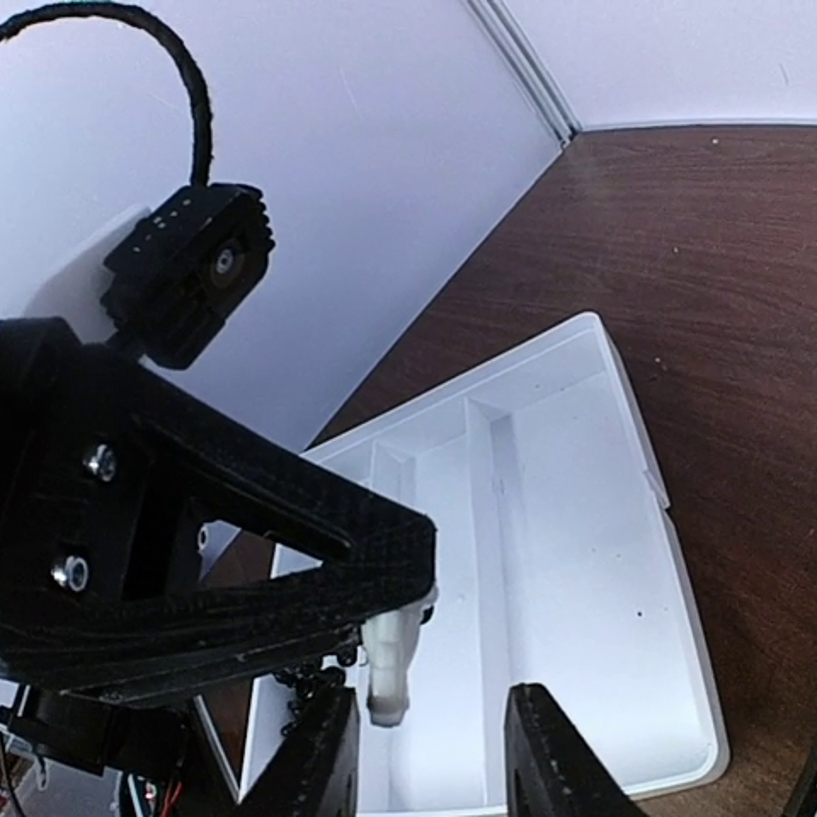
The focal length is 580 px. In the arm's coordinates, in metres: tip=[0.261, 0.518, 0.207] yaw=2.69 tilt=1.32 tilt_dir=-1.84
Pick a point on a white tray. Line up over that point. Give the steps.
White tray: pixel (525, 455)
Where the gripper would land: (662, 787)
Error right in the picture ≈ -0.047 m
Error up in the picture ≈ 0.225 m
Picture right, in the arm's axes = (cos(yaw), sin(yaw)) = (cos(2.69), sin(2.69)) = (-0.900, 0.436)
Picture up, in the arm's axes = (-sin(yaw), cos(yaw)) = (-0.436, -0.900)
Move = error right × picture right + error up × picture up = -0.047 × (-0.900, 0.436) + 0.225 × (-0.436, -0.900) = (-0.056, -0.223) m
New position = tip + move = (0.261, 0.518) + (-0.056, -0.223) = (0.205, 0.295) m
Distance to move = √((-0.056)² + (-0.223)²) = 0.230 m
Lined up to begin with (within 0.02 m)? 0.230 ≥ 0.02, so no
